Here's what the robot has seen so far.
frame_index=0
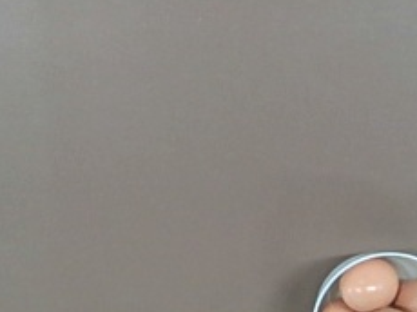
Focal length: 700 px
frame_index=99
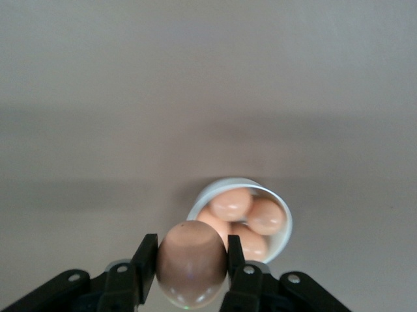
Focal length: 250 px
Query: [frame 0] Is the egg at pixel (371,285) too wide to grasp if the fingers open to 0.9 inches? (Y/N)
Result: Y
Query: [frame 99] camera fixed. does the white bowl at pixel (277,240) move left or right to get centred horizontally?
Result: left
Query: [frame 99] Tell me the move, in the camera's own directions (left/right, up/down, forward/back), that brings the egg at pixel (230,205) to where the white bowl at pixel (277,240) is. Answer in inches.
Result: right 2.3 inches, down 1.9 inches, forward 1.3 inches
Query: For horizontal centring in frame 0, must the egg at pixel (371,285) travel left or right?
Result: left
